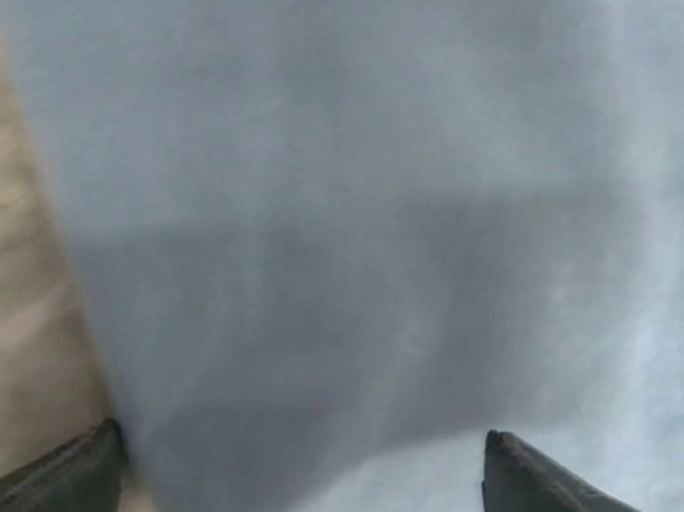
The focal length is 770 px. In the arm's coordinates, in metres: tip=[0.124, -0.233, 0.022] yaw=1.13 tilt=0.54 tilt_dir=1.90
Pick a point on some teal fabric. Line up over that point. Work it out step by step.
Teal fabric: at (423, 164)
Spot straight below the gripper: (283, 420)
Offset right in the image ≈ 0.031 m
Offset up in the image ≈ 0.049 m
Image right, in the arm's axes = (cos(yaw), sin(yaw)) = (cos(1.13), sin(1.13)) = (0.427, 0.904)
Image up, in the arm's axes = (-sin(yaw), cos(yaw)) = (-0.904, 0.427)
Move = offset right × image right + offset up × image up = 0.031 × (0.427, 0.904) + 0.049 × (-0.904, 0.427) = (-0.031, 0.049) m
New position = tip + move = (0.124, -0.233) + (-0.031, 0.049) = (0.093, -0.184) m
Distance to move = √((-0.031)² + 0.049²) = 0.058 m
Lined up to begin with (within 0.02 m)? 0.058 ≥ 0.02, so no
